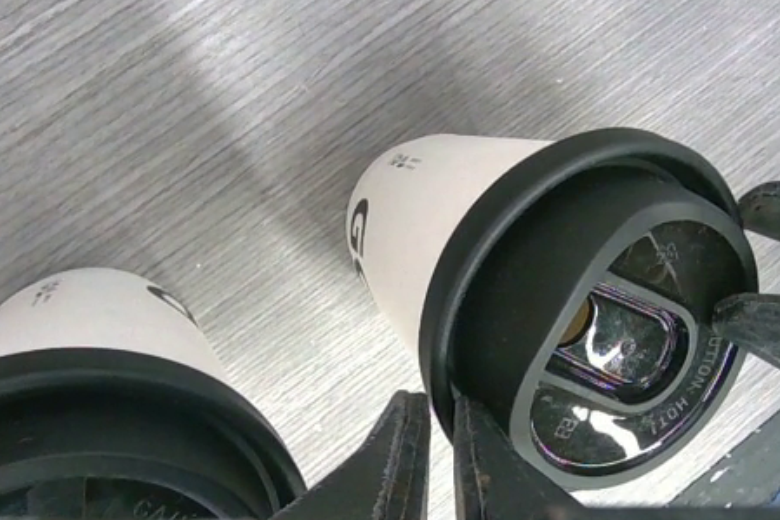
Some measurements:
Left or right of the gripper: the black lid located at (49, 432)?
left

